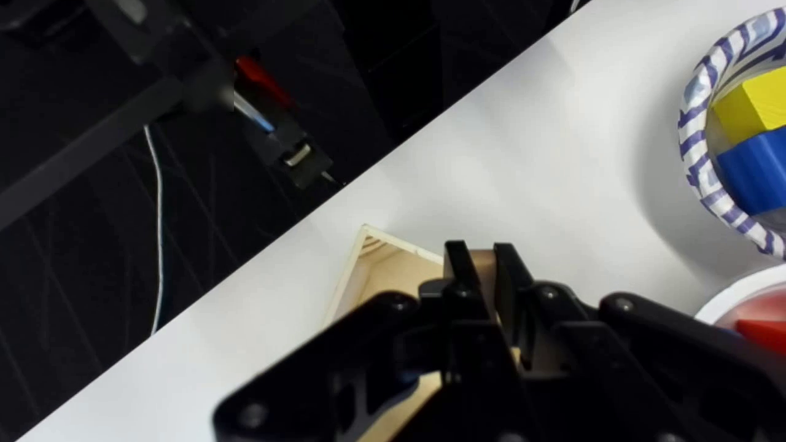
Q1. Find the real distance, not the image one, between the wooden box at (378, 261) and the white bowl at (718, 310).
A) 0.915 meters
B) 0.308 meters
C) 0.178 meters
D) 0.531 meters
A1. C

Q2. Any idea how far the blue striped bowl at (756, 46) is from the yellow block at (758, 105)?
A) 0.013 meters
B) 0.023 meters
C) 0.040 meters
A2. C

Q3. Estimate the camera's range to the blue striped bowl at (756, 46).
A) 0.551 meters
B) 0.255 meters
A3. B

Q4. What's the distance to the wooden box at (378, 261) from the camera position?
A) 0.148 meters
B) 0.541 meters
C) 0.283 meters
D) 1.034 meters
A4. C

